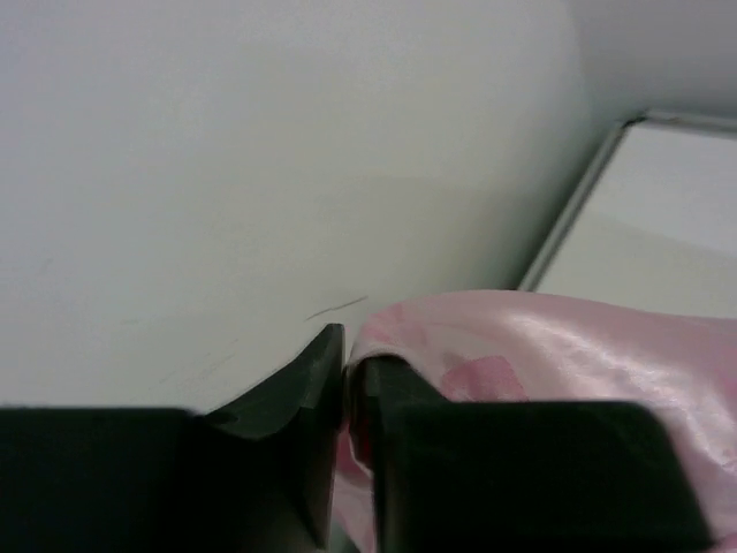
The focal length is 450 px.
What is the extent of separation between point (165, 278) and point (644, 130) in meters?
0.529

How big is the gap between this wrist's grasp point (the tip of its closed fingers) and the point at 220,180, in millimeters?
211

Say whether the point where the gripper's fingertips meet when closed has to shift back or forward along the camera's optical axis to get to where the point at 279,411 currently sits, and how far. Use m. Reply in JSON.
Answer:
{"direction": "back", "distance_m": 0.073}

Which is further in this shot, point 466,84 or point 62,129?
point 466,84

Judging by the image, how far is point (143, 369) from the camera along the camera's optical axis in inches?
12.92

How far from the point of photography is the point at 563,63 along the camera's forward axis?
1.575ft

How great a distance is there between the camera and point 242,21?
283 mm

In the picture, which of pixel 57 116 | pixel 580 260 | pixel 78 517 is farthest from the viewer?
pixel 580 260

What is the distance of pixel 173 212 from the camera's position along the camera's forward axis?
0.302 metres

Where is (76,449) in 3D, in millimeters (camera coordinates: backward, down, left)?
(-32, 12, 21)

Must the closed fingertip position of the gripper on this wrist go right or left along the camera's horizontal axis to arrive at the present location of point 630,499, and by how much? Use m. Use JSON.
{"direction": "right", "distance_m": 0.023}

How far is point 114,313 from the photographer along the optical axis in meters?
0.302

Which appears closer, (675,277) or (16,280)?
(16,280)

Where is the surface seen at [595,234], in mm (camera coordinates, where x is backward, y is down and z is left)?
(-497, -54, -249)

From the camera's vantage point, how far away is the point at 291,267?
14.82 inches

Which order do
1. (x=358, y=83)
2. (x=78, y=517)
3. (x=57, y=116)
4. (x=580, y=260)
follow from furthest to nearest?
(x=580, y=260) → (x=358, y=83) → (x=57, y=116) → (x=78, y=517)

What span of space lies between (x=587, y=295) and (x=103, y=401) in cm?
45.6

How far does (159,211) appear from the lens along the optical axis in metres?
0.296

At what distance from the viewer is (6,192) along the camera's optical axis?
0.802ft

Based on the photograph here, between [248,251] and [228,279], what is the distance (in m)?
0.026

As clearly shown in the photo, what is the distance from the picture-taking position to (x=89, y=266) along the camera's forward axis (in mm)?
282

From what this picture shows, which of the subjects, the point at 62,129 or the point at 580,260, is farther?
the point at 580,260

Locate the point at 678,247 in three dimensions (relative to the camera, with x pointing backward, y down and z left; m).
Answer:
(-0.444, -0.036, -0.306)

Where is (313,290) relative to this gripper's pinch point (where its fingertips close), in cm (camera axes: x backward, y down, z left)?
(-25.2, -0.9, 4.5)

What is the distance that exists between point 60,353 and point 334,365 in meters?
0.257

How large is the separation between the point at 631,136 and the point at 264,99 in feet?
1.425

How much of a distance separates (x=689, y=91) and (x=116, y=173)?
58.8 cm
